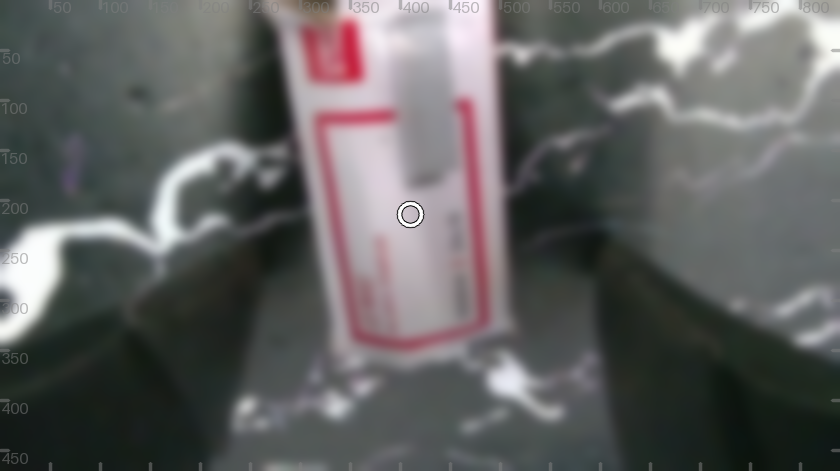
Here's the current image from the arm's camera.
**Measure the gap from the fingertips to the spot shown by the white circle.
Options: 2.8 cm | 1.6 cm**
2.8 cm

